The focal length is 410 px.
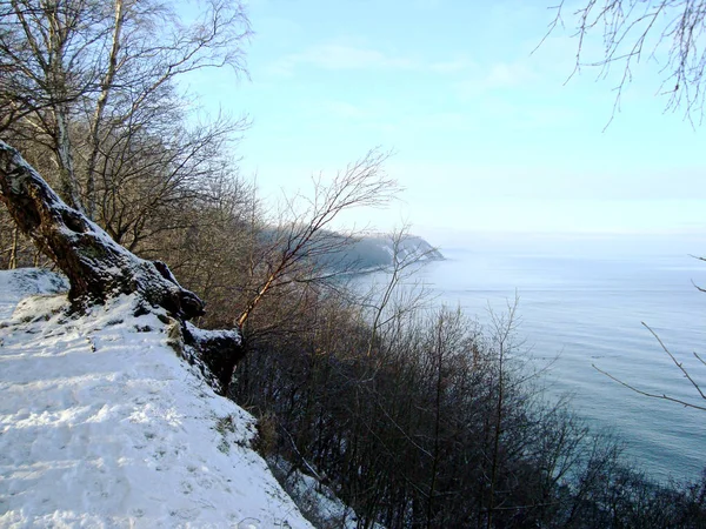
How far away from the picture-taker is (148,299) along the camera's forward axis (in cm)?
641

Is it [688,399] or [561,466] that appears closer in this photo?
[561,466]

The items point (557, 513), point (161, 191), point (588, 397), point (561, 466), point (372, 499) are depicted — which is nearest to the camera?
point (161, 191)

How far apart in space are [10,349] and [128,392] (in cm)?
191

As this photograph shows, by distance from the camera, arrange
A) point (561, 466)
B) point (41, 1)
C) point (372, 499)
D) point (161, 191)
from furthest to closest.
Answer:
1. point (561, 466)
2. point (372, 499)
3. point (161, 191)
4. point (41, 1)

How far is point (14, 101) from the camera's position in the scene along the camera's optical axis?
18.2 ft

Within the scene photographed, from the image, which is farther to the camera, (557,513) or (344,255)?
(557,513)

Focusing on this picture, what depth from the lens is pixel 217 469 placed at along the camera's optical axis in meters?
4.11

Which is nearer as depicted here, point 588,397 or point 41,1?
point 41,1

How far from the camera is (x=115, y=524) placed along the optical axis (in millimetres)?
3035

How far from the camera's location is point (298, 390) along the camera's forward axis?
711 inches

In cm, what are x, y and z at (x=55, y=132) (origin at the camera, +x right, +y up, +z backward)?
(-657, 293, -905)

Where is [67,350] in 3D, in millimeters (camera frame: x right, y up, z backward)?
(-3597, -1090, -5160)

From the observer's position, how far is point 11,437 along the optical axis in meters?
3.60

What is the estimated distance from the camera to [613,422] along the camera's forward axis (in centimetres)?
2548

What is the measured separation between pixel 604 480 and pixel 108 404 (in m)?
23.1

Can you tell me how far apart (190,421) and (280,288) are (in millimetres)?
8465

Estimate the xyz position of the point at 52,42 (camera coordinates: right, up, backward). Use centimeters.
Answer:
(-627, 463, -854)

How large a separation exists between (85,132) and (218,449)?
445 inches

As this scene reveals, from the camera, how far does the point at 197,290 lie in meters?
13.2

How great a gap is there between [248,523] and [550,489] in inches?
707

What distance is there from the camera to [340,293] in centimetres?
928

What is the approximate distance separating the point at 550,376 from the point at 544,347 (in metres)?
5.25
